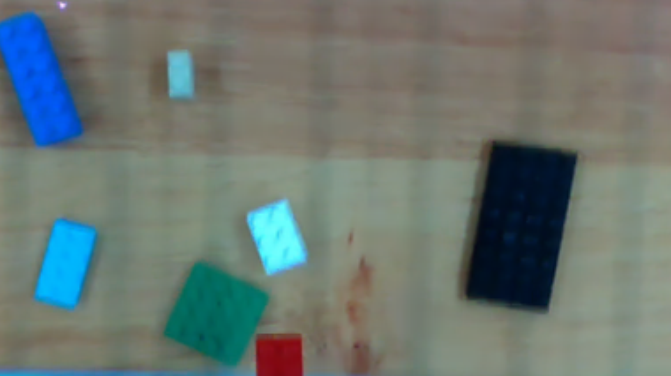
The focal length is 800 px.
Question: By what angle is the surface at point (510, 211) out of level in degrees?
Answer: around 1°

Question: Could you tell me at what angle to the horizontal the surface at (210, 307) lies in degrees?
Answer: around 2°

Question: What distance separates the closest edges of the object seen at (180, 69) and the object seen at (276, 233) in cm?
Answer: around 5.0 cm

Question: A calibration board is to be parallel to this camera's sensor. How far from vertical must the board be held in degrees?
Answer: around 87°

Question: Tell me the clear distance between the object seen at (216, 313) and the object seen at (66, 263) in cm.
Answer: around 3.6 cm

